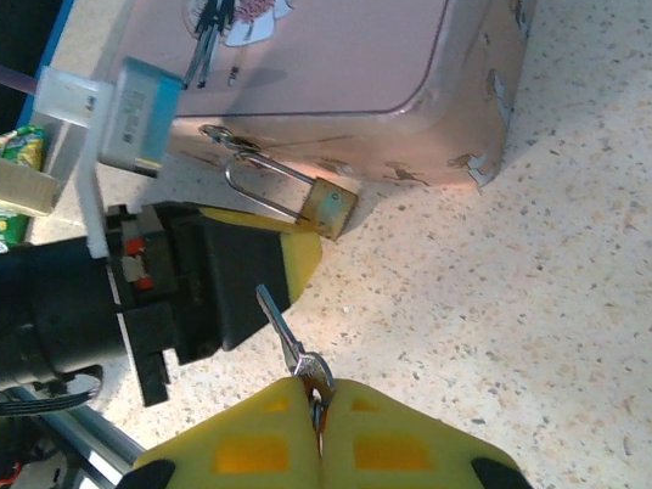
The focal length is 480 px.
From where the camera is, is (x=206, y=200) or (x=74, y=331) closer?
(x=74, y=331)

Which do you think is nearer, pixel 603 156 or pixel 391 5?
pixel 391 5

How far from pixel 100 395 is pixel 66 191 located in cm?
23.4

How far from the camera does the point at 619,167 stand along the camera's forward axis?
20.3cm

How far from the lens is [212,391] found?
0.992 feet

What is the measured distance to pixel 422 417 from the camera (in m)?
0.076

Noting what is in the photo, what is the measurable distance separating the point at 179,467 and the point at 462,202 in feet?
0.669

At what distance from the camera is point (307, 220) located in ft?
0.896

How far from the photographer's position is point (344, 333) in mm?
259

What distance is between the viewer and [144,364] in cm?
17.8

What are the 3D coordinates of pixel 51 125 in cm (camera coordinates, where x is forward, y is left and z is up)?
(55.8, 33.0, 14.3)

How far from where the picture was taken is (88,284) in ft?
0.618

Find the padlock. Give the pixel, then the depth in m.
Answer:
(331,208), 0.270 m

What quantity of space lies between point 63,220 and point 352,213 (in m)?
0.347

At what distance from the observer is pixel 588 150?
0.696 ft

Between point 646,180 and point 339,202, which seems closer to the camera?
point 646,180

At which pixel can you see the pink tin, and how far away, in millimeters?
(349,44), 192 millimeters

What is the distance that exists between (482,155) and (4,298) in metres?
0.207

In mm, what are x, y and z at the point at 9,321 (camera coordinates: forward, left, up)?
(178, 121, -29)

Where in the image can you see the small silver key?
(282,330)
